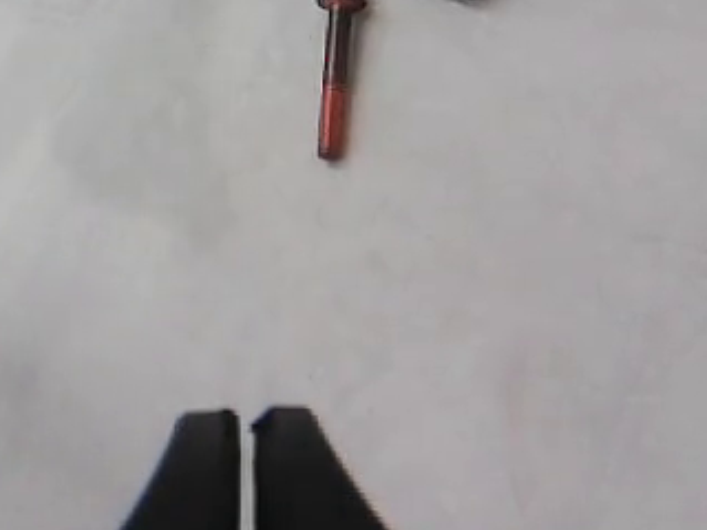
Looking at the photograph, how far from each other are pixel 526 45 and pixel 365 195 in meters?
0.08

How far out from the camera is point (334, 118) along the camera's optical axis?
417mm

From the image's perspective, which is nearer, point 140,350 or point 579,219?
point 579,219

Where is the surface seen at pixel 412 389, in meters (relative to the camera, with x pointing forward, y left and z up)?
(0.388, -0.020, -0.043)

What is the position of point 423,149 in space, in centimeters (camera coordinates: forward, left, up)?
(40.8, -2.6, 4.3)

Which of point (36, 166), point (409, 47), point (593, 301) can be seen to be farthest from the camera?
point (36, 166)

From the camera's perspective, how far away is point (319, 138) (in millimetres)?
419

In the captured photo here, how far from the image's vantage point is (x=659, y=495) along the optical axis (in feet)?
1.16

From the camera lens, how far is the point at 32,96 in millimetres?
494

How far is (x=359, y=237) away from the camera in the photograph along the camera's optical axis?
0.41m

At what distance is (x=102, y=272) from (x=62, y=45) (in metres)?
0.12

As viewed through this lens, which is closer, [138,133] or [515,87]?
[515,87]

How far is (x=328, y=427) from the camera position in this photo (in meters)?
0.40

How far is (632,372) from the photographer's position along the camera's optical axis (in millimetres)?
364

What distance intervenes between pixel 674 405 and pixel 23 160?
11.56 inches

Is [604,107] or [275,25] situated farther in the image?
[275,25]

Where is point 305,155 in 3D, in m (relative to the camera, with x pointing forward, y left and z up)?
(0.426, 0.018, 0.043)

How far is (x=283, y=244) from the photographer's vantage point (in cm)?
42.0

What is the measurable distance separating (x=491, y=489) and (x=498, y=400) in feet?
0.09

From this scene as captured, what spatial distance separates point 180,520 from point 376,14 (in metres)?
0.36

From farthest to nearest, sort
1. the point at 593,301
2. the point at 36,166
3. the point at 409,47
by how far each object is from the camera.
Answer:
the point at 36,166, the point at 409,47, the point at 593,301

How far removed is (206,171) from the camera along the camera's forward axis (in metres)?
0.44

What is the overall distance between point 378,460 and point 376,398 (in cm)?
2.1
